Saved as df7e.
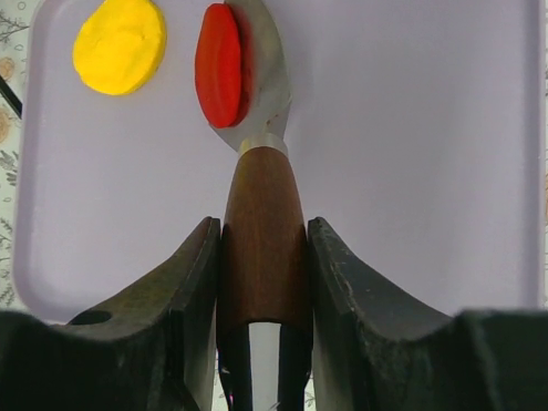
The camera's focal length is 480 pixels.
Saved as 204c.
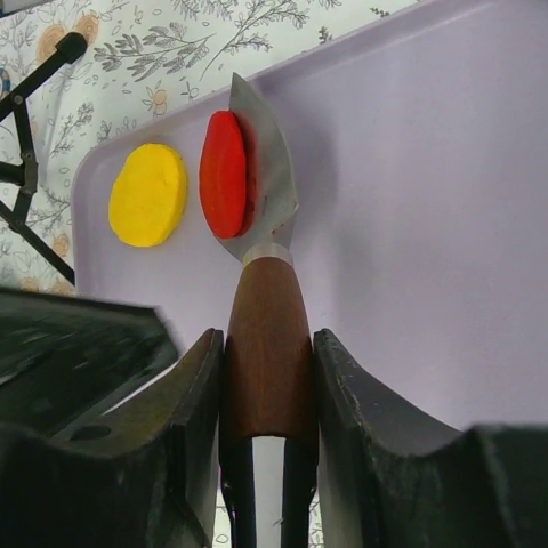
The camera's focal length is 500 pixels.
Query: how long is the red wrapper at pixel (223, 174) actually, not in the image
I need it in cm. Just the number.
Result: 6.2
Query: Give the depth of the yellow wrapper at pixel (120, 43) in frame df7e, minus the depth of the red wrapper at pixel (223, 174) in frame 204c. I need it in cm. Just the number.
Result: 6.1
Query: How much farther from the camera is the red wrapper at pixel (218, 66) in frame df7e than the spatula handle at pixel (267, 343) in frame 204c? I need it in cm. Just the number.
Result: 11.2
